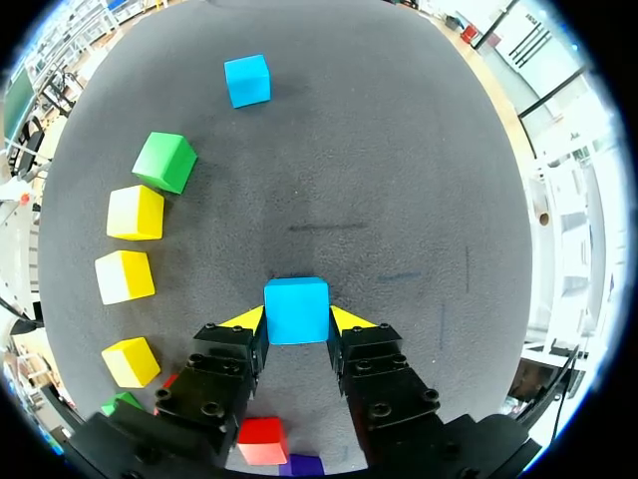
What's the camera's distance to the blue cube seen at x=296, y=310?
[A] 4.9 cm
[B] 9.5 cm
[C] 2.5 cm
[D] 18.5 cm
B
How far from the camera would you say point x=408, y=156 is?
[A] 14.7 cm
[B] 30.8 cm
A
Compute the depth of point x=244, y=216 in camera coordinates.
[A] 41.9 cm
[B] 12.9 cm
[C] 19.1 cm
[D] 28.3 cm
B
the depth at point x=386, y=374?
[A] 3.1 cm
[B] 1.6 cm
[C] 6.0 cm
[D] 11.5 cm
C
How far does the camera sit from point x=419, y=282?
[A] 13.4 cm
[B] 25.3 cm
A
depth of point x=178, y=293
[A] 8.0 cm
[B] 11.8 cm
B
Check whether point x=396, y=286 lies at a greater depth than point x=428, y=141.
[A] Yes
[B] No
B
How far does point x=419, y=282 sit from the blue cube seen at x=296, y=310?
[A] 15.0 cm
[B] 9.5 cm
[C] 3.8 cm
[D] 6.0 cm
B
